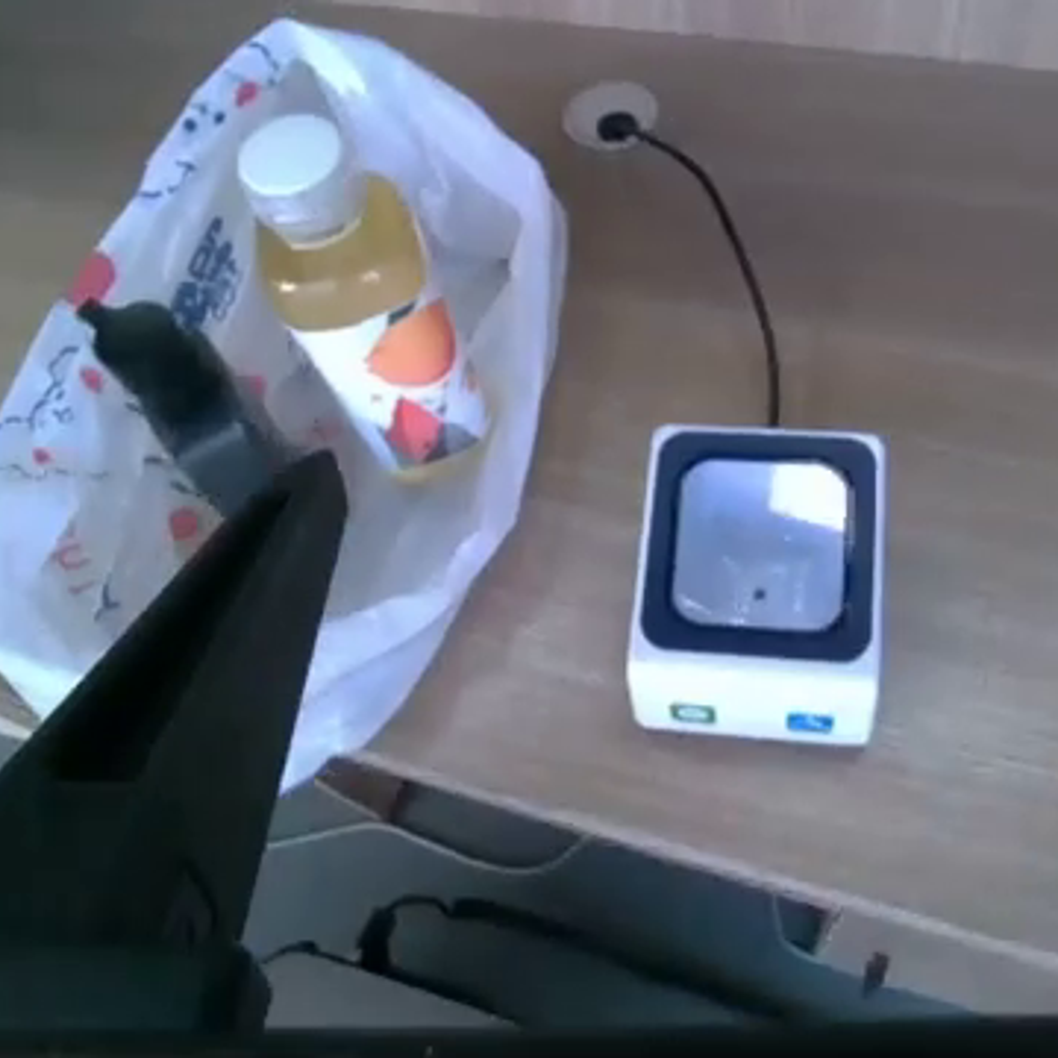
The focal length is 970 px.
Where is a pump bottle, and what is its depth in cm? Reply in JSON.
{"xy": [189, 398], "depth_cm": 37.7}
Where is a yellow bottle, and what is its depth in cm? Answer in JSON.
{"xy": [365, 295], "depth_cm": 35.8}
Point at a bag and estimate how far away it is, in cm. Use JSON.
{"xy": [57, 559], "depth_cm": 36.9}
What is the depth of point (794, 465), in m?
0.380
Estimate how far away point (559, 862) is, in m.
1.070
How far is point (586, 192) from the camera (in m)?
0.569
